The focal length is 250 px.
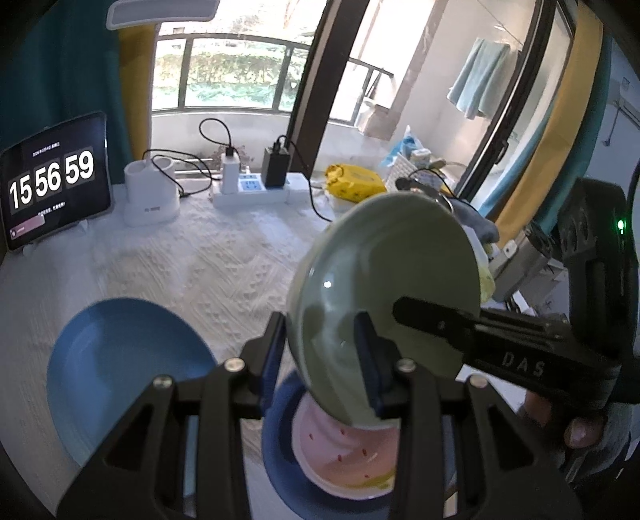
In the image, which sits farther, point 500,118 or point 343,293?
point 500,118

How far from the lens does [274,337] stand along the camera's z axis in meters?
0.10

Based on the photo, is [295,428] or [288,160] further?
[288,160]

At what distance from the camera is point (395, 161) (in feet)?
1.72

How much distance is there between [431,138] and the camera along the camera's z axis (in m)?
2.22

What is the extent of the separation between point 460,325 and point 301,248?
292 mm

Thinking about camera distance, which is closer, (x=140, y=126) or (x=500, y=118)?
(x=140, y=126)

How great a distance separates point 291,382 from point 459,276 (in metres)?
0.14

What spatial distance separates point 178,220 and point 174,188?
61 mm

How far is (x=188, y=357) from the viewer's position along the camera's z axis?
0.20m

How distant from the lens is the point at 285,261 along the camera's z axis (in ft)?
1.14

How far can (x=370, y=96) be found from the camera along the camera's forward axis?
1924mm

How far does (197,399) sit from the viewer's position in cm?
6.2

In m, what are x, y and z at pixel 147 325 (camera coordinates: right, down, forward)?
(-0.171, 0.067, 0.195)

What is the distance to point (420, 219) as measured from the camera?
13.1 cm

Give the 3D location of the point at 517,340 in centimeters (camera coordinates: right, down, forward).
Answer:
(7.6, 3.1, 6.6)

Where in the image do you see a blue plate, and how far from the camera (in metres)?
(280, 432), 0.142 metres

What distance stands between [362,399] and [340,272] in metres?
0.07

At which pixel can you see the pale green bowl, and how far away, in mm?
[384, 288], 154 mm
